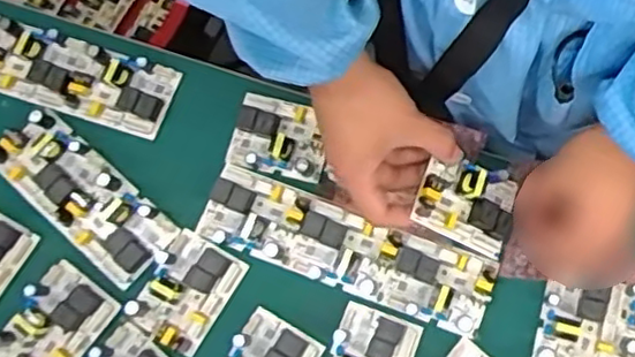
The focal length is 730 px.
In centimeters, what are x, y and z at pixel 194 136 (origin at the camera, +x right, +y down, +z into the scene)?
(-10.0, -3.8, 64.7)

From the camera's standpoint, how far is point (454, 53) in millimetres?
449

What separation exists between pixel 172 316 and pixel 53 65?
239 millimetres

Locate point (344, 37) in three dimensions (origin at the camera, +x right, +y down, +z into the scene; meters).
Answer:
(0.017, -0.082, 0.421)

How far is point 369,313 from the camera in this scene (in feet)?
1.927

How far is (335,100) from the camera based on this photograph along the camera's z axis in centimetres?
47.7

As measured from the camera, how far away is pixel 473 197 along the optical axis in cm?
53.6

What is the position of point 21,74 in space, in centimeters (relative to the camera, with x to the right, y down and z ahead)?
(-24.7, -9.2, 67.6)

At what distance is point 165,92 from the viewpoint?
652mm

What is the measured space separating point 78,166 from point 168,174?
0.239 ft

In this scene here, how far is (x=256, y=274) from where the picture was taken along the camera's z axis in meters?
0.612

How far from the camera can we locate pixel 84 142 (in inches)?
26.39

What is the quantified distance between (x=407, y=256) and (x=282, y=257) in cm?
10.0

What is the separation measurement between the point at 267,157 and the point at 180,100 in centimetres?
9.6

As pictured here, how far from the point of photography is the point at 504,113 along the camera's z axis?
518mm

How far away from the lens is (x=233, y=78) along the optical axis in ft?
2.121
